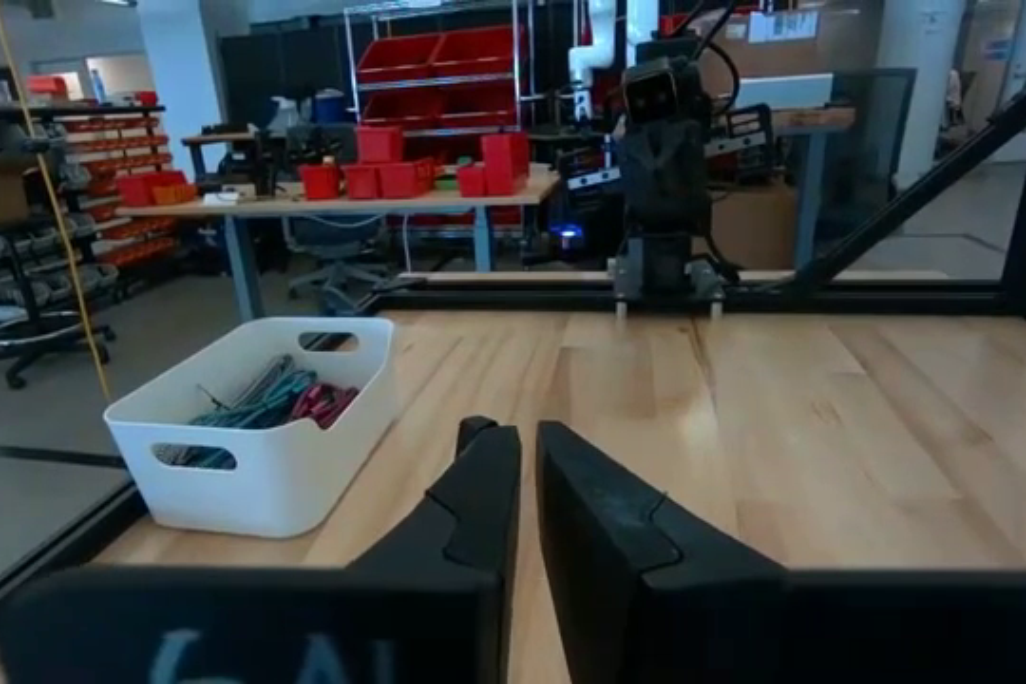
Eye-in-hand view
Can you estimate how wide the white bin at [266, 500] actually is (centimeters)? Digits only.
19.5

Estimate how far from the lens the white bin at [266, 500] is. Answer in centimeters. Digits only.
37.7

